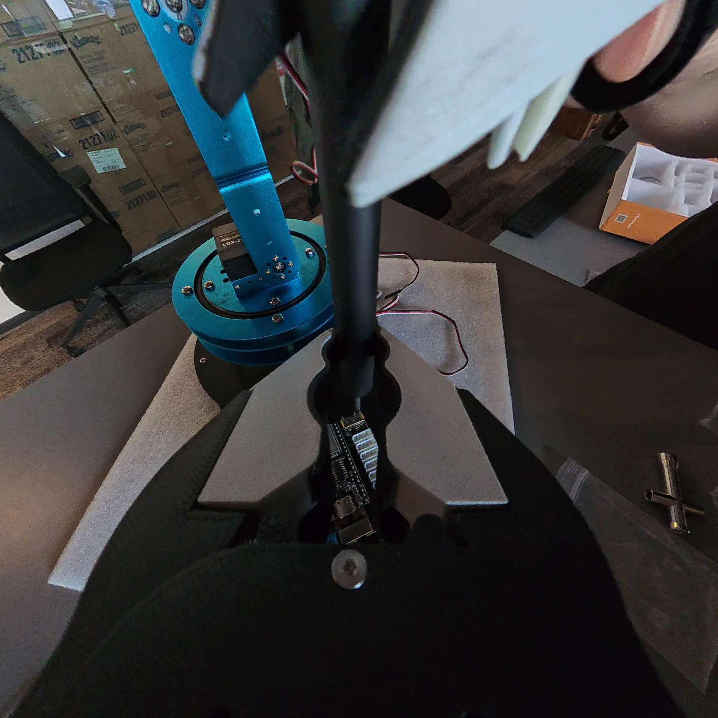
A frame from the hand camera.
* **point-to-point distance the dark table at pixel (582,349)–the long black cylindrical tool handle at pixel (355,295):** 23.7 centimeters
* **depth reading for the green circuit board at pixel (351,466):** 17.3 centimeters
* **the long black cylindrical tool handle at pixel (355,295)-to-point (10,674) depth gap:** 6.2 centimeters
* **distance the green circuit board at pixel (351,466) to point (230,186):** 15.6 centimeters
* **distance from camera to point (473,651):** 4.2 centimeters
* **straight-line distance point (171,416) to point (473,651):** 25.5 centimeters
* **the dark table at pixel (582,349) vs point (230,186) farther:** The dark table at pixel (582,349)
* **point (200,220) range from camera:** 227.3 centimeters
